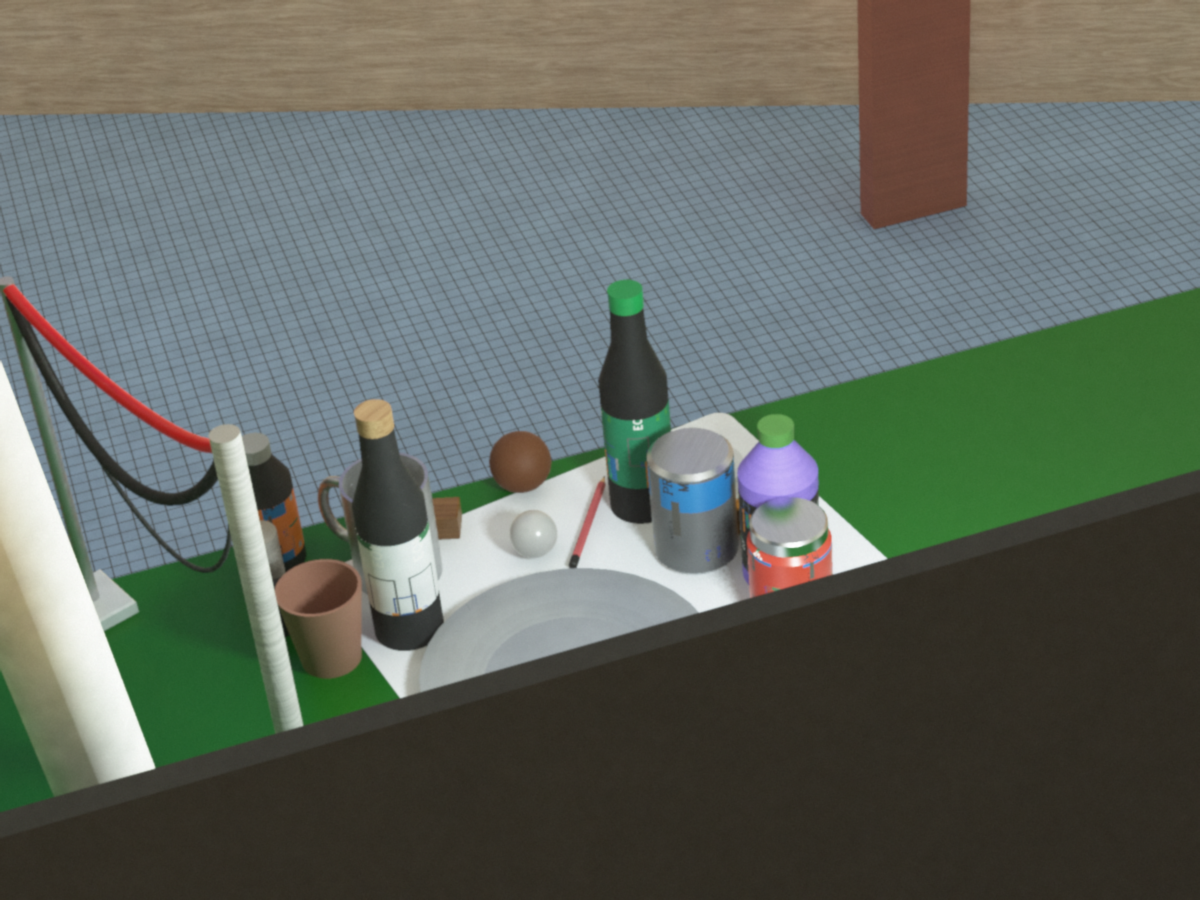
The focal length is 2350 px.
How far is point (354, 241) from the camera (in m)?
4.261
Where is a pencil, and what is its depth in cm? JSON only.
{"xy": [587, 524], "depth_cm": 209.3}
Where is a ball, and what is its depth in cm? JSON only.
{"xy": [533, 534], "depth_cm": 204.5}
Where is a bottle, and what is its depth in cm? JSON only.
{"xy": [393, 537], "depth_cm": 191.4}
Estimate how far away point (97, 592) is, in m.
2.049
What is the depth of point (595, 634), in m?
1.980
